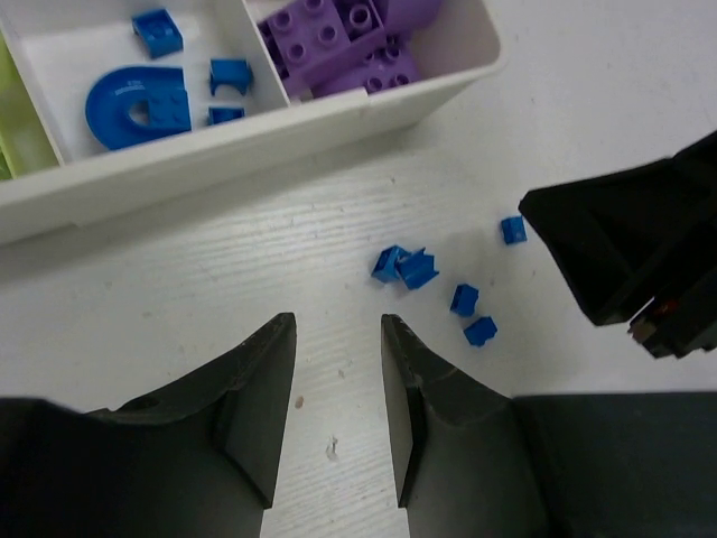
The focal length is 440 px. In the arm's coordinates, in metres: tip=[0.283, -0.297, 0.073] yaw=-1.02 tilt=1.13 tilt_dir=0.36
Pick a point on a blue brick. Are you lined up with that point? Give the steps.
Blue brick: pixel (466, 294)
Where the gripper would land, going straight down: (300, 335)
Offset right in the picture ≈ 0.090 m
Offset up in the picture ≈ 0.023 m
Picture right, in the arm's axes = (cos(yaw), sin(yaw)) = (cos(-1.02), sin(-1.02)) = (0.523, -0.852)
Picture up, in the arm's axes = (-sin(yaw), cos(yaw)) = (0.852, 0.523)
Move = offset right × picture right + offset up × picture up = 0.090 × (0.523, -0.852) + 0.023 × (0.852, 0.523) = (0.067, -0.065) m
Goal = tip + move = (0.283, -0.297) + (0.067, -0.065) = (0.350, -0.362) m
Length of the move = √(0.067² + (-0.065)²) = 0.093 m
Lined up (within 0.02 m)? 0.093 ≥ 0.02, so no
